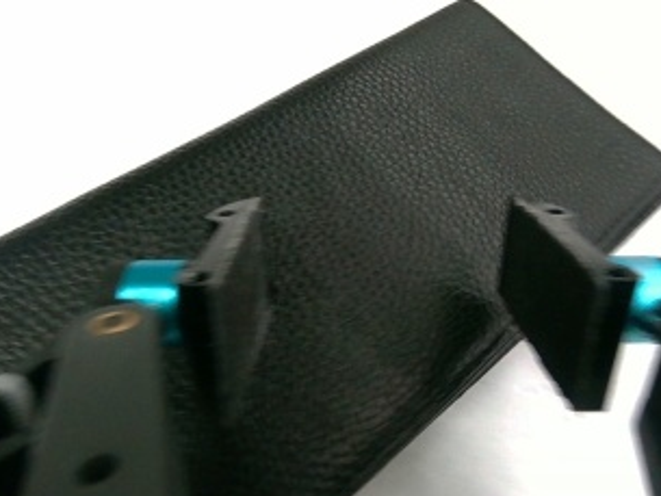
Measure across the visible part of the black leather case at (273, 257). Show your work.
True size: about 8.1 cm
Endpoints: (210, 133), (381, 467)
Size in the image = sqrt((381 - 210)^2 + (467 - 133)^2) = 375 px
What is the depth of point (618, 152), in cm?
13.1
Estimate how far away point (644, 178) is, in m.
0.128
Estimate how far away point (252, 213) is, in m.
0.088
